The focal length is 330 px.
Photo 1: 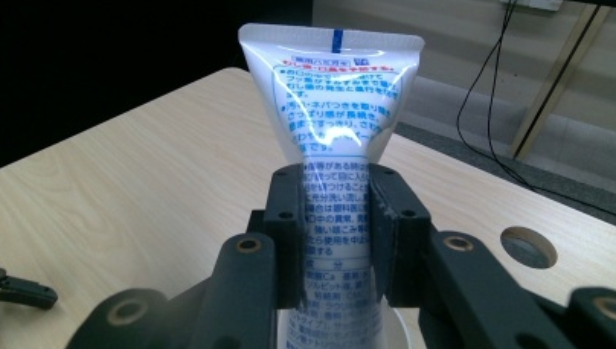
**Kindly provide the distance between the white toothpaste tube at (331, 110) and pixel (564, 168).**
162.6cm

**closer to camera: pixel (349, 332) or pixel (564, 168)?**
pixel (349, 332)

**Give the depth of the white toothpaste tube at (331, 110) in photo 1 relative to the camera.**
10.2cm

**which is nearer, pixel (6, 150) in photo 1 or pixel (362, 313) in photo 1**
pixel (362, 313) in photo 1

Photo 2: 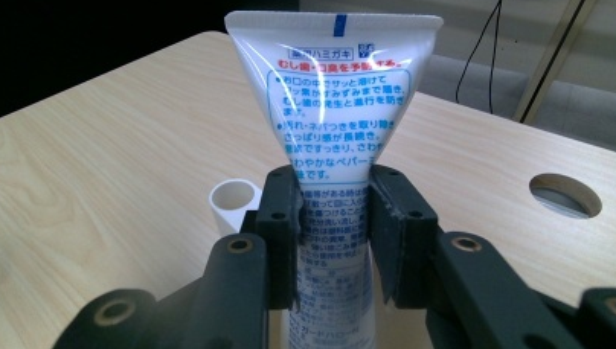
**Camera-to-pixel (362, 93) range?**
9.4cm

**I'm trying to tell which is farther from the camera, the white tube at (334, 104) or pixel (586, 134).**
pixel (586, 134)

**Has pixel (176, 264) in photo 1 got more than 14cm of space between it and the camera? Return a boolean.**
true

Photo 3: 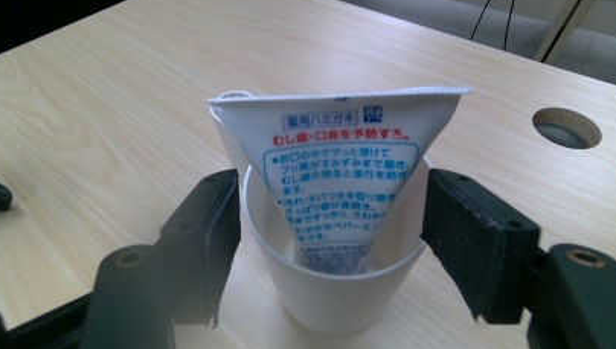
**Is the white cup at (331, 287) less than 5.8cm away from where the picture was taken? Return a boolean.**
false

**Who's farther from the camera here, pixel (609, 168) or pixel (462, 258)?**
pixel (609, 168)

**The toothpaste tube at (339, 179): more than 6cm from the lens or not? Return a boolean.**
true

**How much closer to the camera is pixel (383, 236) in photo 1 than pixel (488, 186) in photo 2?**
20.1cm

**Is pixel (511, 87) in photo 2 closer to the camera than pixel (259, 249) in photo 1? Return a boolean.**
false

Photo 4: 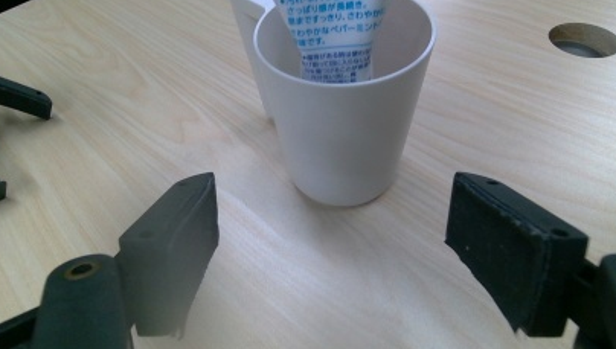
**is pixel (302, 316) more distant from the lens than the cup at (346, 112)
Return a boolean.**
true

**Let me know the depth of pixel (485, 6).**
31.4cm

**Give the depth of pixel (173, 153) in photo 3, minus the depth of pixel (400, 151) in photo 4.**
10.3cm

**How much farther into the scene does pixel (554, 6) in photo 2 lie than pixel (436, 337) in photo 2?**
100.0cm

